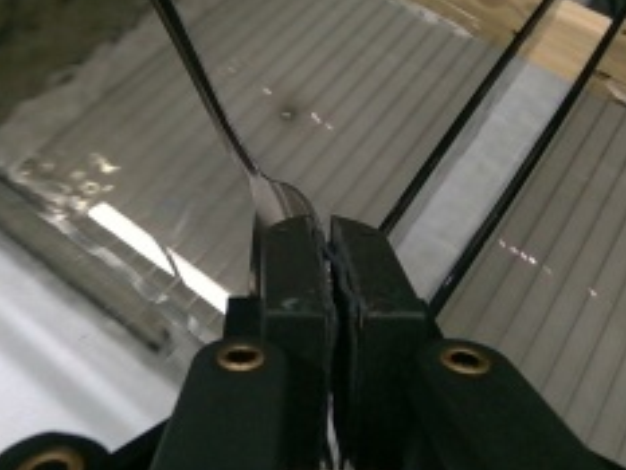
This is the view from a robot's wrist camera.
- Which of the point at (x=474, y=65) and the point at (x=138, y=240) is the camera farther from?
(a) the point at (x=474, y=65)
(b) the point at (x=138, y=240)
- a
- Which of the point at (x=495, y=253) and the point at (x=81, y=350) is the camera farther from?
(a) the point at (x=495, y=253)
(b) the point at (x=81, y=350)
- a
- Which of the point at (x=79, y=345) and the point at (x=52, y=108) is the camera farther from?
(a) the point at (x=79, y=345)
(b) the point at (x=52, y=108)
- b
